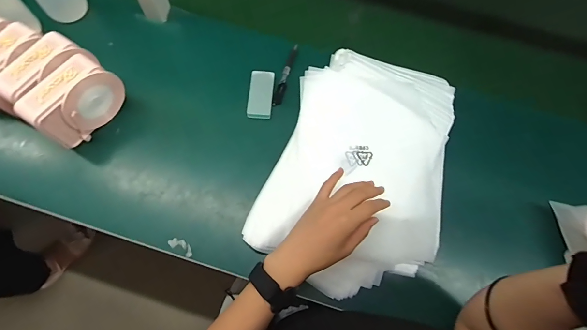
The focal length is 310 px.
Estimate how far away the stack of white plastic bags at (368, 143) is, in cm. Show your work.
Edges: (412, 69), (326, 295)
Real size parallel to the image plane ≈ 38.9 cm
Size in pixels = √((412 − 326)² + (295 − 69)²) = 242 px
Distance = focal length × real size ÷ size in pixels = 310 × 38.9 ÷ 242 = 49.8 cm
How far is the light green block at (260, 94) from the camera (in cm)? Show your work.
Edges: (262, 71), (258, 118)
Real size parallel to the image plane ≈ 8.7 cm
Size in pixels = √((262 − 258)² + (118 − 71)²) = 47 px
Distance = focal length × real size ÷ size in pixels = 310 × 8.7 ÷ 47 = 57.4 cm
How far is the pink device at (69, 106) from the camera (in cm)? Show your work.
Edges: (44, 133), (111, 72)
Real size parallel to the image plane ≈ 14.5 cm
Size in pixels = √((111 − 44)² + (133 − 72)²) = 91 px
Distance = focal length × real size ÷ size in pixels = 310 × 14.5 ÷ 91 = 49.4 cm
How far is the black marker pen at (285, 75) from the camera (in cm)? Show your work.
Edges: (295, 44), (275, 106)
Real size parallel to the image plane ≈ 12.4 cm
Size in pixels = √((295 − 275)² + (106 − 44)²) = 65 px
Distance = focal length × real size ÷ size in pixels = 310 × 12.4 ÷ 65 = 59.1 cm
